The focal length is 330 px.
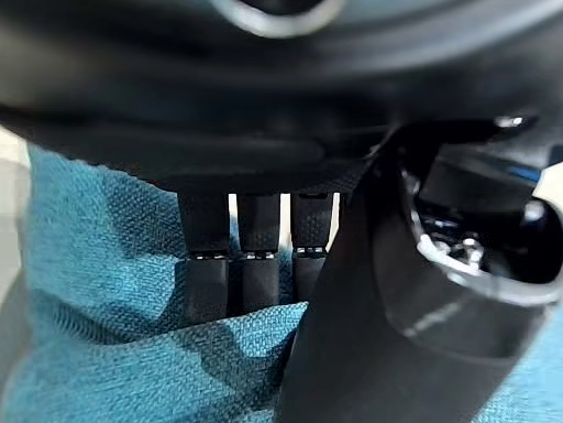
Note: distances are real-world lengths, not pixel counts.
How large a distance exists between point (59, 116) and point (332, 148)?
47 millimetres

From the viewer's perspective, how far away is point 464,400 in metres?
0.064

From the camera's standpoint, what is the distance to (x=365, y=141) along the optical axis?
61mm

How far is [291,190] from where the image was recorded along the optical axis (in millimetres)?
89

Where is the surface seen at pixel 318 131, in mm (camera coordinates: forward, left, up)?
(59, -7, 14)

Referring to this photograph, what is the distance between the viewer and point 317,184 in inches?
3.25

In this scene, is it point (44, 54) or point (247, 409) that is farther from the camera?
point (247, 409)

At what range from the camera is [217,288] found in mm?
112

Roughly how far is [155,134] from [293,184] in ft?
0.120

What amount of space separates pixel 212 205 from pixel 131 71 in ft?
0.188

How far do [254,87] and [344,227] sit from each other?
3.6 centimetres

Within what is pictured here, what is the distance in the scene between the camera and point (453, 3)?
0.147 feet

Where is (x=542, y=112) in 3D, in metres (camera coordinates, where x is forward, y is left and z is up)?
(0.056, -0.045, 0.017)

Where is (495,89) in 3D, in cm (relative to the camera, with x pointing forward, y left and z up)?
(5.1, -3.3, 1.9)

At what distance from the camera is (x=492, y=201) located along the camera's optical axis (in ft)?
0.198

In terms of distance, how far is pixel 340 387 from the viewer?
0.074 metres

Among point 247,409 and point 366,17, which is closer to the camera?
point 366,17

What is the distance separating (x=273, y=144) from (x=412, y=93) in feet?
0.082

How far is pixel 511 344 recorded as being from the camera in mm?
56

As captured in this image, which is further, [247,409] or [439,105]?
[247,409]
